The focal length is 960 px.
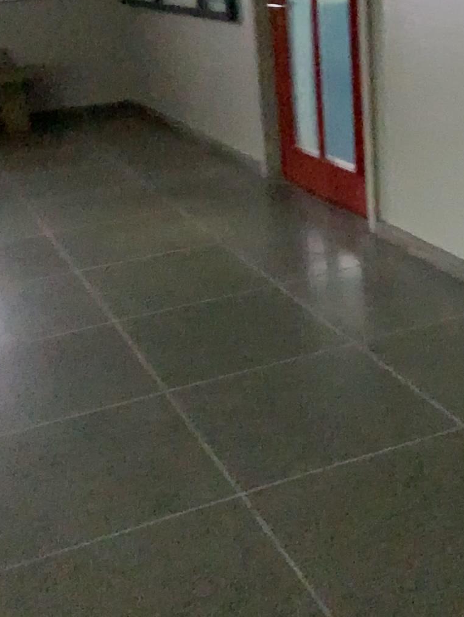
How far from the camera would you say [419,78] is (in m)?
3.81

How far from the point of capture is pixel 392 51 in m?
3.99

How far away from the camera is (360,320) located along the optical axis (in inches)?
138

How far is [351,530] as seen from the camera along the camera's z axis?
2.36m

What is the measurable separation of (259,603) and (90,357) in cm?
149

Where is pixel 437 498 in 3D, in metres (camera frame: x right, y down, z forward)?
(0.52, 0.48, 2.45)

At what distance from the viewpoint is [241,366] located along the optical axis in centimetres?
327

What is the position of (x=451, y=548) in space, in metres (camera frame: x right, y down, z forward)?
(0.51, 0.55, 2.26)

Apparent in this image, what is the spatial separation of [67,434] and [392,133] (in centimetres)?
203

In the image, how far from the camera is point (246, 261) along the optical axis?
4.23 meters

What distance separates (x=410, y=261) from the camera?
13.2ft

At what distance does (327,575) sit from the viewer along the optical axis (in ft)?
7.27

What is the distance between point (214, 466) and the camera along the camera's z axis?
2704 millimetres

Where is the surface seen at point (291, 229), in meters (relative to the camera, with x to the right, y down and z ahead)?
(0.29, -0.38, 4.61)
